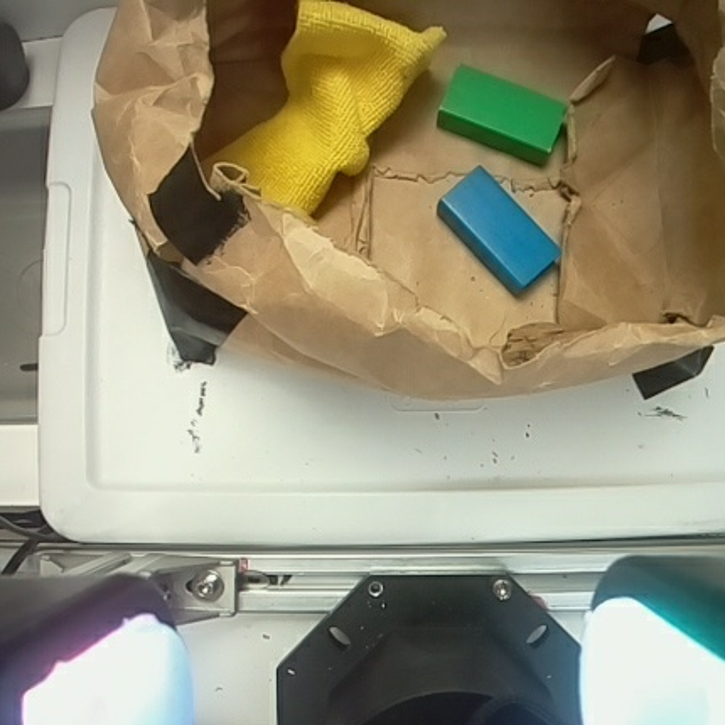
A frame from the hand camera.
The blue block seen at (501, 228) is approximately 32 mm in width.
The estimated width of the green block seen at (504, 113) is 33 mm.
Judging by eye, the green block seen at (504, 113) is 273 mm from the camera.
The longest side of the green block seen at (504, 113) is approximately 62 mm.
Measured point to point, the yellow cloth seen at (332, 102) and the white plastic tabletop seen at (442, 457) are 177 mm apart.
